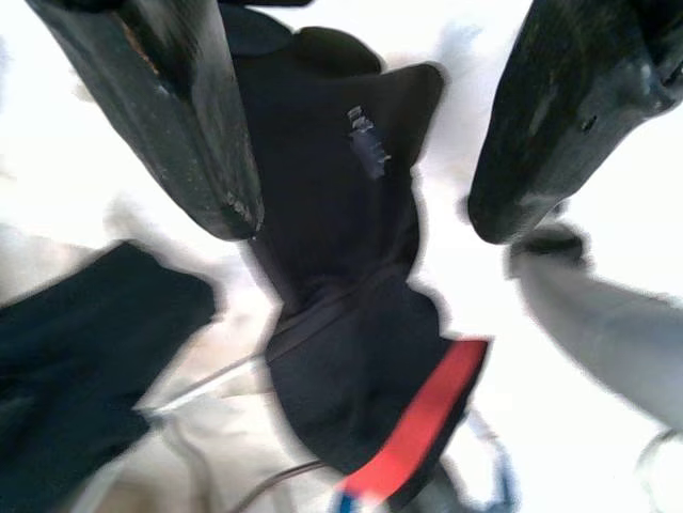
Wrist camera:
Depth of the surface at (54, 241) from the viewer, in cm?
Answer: 89.8 cm
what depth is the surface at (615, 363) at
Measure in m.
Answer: 0.304 m
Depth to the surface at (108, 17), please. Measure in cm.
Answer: 7.2 cm
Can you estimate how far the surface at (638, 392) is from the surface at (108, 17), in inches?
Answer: 13.6 in
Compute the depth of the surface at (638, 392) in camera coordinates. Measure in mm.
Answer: 288 mm
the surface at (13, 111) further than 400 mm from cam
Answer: yes
